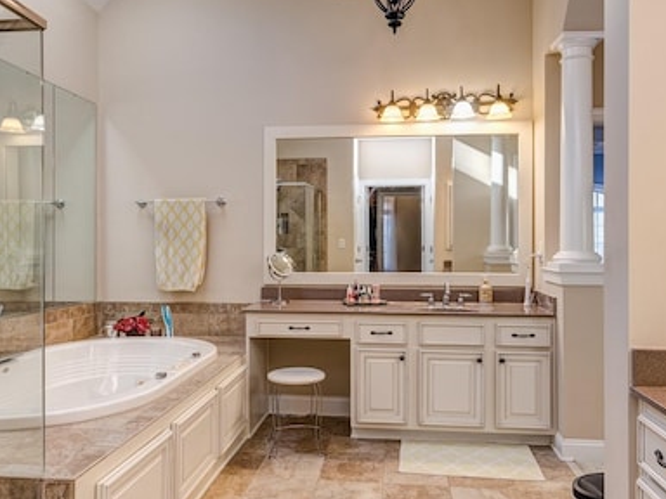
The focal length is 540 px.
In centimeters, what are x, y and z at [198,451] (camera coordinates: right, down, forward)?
(-68, 102, 275)

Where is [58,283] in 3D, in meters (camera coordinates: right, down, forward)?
(-1.91, 0.23, 3.76)

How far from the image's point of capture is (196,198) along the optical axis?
4147 millimetres

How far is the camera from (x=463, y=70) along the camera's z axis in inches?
156

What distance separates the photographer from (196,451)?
8.94ft

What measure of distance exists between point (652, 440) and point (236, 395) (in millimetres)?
2470

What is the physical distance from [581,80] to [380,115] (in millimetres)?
1362

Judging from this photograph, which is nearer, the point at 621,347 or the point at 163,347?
the point at 621,347

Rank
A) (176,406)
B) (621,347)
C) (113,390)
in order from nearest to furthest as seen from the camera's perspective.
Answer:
(621,347) → (176,406) → (113,390)

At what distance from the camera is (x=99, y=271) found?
4.25 m

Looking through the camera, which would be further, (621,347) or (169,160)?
(169,160)

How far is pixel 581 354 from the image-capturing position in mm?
3268

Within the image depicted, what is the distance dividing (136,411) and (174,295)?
6.31ft

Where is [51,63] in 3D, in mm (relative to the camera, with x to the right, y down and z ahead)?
(-1903, -1260, 3639)

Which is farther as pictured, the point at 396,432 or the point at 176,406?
the point at 396,432

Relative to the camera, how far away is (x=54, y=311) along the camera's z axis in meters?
3.71

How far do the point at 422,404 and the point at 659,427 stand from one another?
2200 millimetres

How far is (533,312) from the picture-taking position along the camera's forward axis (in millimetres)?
3470

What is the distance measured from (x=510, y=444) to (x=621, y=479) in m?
2.02

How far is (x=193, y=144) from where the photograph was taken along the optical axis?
165 inches

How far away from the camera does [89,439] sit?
2034 mm

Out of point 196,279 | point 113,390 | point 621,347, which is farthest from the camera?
point 196,279

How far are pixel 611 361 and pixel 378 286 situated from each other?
236 centimetres
